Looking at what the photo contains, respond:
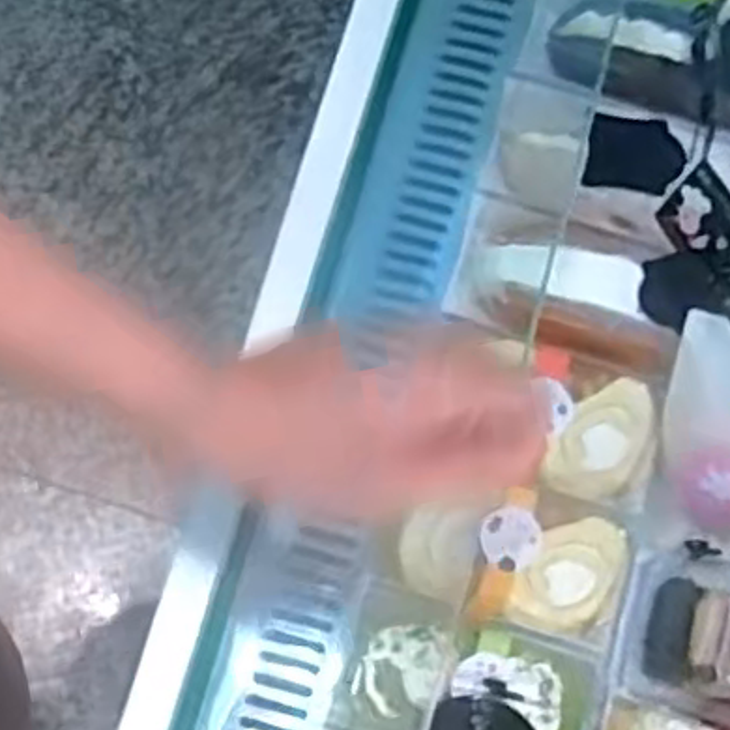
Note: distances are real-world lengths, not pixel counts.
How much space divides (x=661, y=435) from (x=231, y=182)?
0.89 m

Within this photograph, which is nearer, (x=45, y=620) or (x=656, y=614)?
(x=656, y=614)

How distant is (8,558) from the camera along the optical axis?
4.289 ft

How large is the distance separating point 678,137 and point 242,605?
422 millimetres

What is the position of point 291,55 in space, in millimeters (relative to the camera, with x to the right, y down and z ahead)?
(-104, -412, 1546)

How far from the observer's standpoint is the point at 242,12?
1.56 meters

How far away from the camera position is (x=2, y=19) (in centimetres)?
152.6

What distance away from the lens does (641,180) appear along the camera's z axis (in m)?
0.77

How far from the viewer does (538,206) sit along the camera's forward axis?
2.537ft

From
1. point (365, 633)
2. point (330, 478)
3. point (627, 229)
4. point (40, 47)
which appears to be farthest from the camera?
point (40, 47)

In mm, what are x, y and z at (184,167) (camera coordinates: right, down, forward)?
(-241, -258, 1486)

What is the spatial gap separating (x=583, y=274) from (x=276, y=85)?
884 millimetres

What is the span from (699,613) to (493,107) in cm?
37.2

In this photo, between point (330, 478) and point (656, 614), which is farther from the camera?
point (656, 614)

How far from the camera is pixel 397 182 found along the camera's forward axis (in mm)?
812

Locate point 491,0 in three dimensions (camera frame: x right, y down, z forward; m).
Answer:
(0.089, -0.263, 0.862)

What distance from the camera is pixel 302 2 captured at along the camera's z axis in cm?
157.3

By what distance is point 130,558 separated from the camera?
1324mm

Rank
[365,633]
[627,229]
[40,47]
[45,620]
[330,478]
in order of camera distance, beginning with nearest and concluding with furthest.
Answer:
[330,478] → [365,633] → [627,229] → [45,620] → [40,47]

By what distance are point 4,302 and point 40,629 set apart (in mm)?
1035

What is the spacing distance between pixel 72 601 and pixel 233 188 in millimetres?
574

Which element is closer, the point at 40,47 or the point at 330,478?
the point at 330,478

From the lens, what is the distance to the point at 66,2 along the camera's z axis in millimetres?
1542
